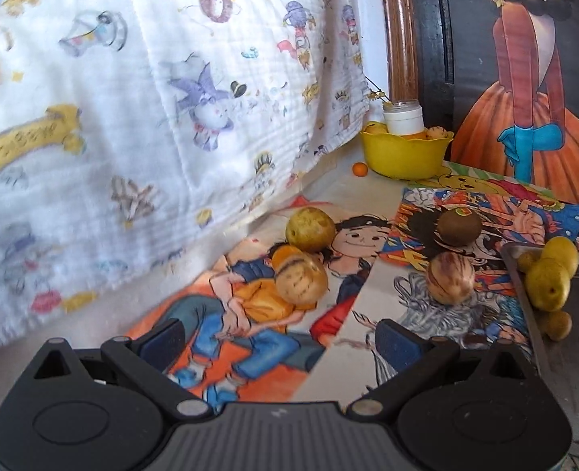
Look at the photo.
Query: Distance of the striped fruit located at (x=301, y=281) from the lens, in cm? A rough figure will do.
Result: 25 cm
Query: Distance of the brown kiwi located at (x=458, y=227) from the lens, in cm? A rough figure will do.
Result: 33 cm
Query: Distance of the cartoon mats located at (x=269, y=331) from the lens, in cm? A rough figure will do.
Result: 24 cm
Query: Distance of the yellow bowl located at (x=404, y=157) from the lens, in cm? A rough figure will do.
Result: 53 cm
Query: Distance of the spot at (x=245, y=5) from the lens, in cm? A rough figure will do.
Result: 20 cm
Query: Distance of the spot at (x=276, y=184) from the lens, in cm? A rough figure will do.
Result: 33 cm
